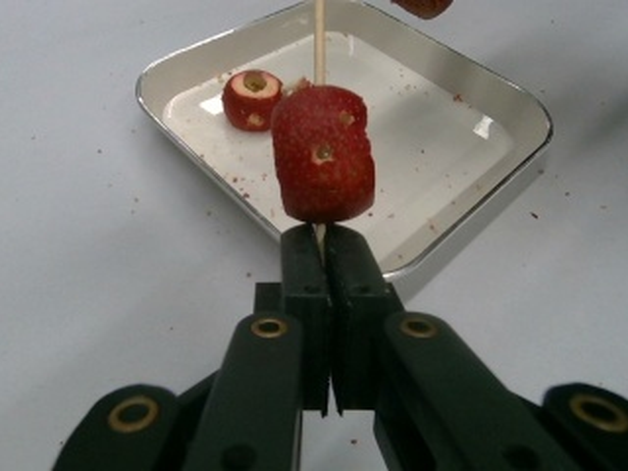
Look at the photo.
Question: Is the spot at pixel (560, 73) out past 40 centimeters from the camera? (yes/no)
Answer: no

Question: From where this photo was taken, how far away is the spot at pixel (12, 230) (cm)?
Answer: 15.3

Question: The spot at pixel (577, 250) — depth (cm)?
Answer: 18.5

